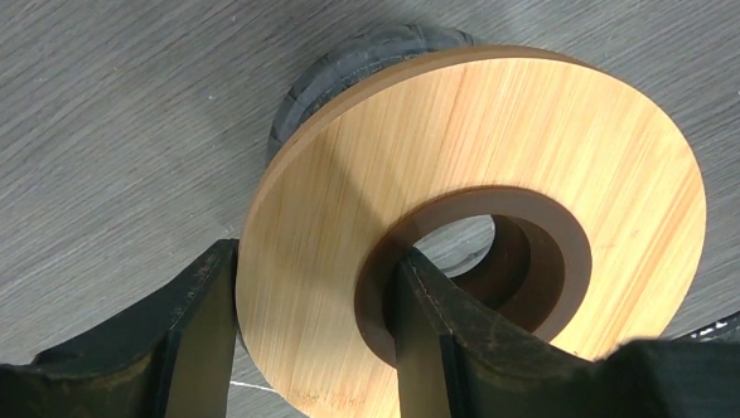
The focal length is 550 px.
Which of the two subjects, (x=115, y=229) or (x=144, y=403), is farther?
(x=115, y=229)

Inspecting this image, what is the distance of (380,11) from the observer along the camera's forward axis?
20.7cm

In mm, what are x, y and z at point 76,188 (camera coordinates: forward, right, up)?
(222, -126, 9)

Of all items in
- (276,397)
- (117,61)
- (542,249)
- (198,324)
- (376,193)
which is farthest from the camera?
(276,397)

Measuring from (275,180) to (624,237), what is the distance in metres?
0.09

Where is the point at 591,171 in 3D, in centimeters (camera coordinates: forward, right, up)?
(12.8, 5.0, 0.9)

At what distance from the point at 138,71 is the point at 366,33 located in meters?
0.09

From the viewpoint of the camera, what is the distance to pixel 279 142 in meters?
0.20

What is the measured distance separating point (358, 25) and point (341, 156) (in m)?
0.11

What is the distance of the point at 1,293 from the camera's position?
242 mm

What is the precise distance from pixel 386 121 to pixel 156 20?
128 mm

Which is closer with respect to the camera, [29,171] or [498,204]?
[498,204]

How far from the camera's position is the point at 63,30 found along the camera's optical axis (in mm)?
191

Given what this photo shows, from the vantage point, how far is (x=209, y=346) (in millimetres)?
107

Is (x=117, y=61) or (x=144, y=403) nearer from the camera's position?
(x=144, y=403)

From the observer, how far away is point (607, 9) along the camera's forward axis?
22.2 cm

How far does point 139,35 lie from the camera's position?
0.20m

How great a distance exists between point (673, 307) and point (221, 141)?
0.17 metres

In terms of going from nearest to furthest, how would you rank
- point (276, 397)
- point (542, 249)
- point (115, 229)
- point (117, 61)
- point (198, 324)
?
point (198, 324) → point (542, 249) → point (117, 61) → point (115, 229) → point (276, 397)

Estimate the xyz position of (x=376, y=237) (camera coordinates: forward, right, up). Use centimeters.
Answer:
(12.7, 0.1, -0.6)

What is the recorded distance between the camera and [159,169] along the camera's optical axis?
224mm

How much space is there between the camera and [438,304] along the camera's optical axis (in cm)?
10.0

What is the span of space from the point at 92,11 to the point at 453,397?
0.614ft
